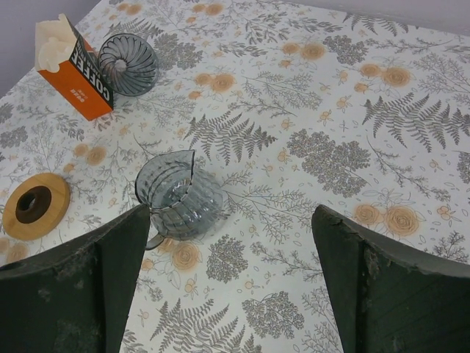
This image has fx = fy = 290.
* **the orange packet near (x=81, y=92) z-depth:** 0.498 m.
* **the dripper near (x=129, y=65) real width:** 0.107 m.
